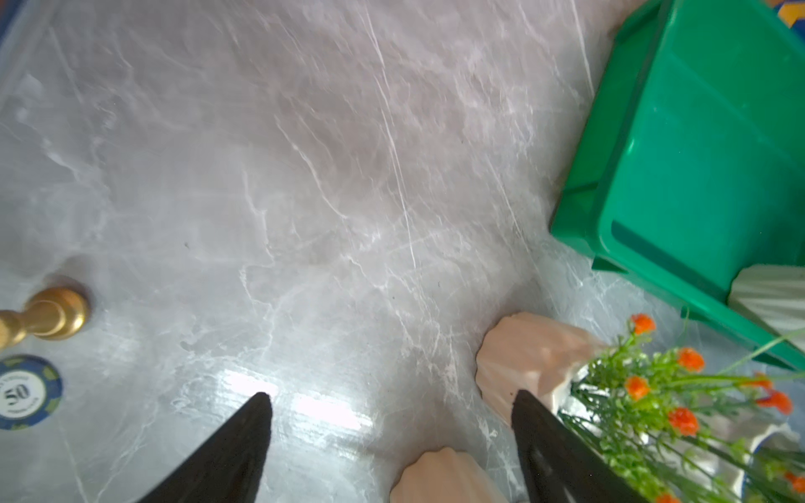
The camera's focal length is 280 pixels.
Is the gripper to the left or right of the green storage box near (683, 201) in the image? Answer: left
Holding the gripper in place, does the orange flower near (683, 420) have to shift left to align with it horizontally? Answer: yes
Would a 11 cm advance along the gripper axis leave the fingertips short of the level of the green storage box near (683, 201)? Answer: yes
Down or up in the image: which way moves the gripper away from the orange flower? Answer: up
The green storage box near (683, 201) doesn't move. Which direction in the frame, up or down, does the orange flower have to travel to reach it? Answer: up
